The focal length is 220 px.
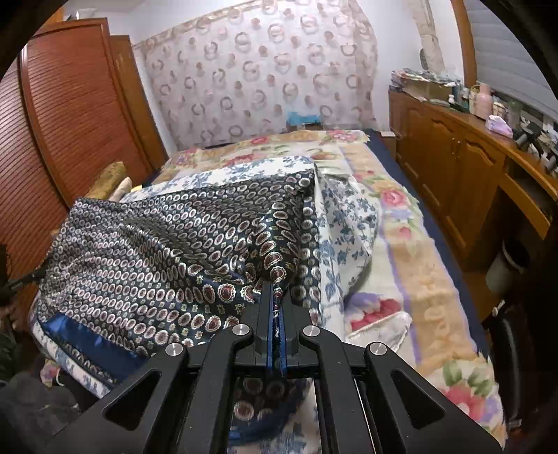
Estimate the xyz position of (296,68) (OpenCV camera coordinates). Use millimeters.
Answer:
(209, -1497, 1544)

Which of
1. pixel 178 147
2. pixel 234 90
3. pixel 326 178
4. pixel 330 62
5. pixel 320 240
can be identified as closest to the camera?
pixel 320 240

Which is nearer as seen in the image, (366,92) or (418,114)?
(418,114)

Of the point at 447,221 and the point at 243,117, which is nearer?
the point at 447,221

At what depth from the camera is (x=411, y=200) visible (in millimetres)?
670

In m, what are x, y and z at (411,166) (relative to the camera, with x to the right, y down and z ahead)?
(1.164, -0.548, 1.483)

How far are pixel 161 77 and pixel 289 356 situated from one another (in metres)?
2.573

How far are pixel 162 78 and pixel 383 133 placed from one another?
2342 mm

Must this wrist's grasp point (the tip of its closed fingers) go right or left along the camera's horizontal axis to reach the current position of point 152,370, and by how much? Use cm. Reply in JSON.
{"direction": "left", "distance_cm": 4.1}

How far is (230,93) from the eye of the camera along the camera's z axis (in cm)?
175.3

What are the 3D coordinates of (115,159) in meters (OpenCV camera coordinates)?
(-0.989, -0.454, 1.025)

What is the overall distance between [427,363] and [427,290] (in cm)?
18.4

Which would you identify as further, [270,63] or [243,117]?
[243,117]

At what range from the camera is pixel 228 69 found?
158.8 centimetres

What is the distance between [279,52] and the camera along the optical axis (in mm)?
1451

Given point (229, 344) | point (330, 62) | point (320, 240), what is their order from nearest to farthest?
point (229, 344) < point (320, 240) < point (330, 62)

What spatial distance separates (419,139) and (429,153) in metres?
0.180

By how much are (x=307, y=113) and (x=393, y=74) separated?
932 mm

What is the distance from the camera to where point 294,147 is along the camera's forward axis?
1204 mm

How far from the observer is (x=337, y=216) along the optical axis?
420 mm

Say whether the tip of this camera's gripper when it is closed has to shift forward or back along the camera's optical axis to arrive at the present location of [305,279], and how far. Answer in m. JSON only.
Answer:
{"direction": "forward", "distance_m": 0.065}

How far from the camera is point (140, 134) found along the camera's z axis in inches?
47.49

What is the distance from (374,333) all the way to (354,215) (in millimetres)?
347

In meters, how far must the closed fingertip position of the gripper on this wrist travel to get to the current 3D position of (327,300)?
0.075

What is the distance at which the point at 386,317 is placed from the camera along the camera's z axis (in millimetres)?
377

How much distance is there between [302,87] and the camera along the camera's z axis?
5.446 feet

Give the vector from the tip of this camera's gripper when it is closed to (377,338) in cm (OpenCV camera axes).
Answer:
(20.4, 17.3, 21.9)
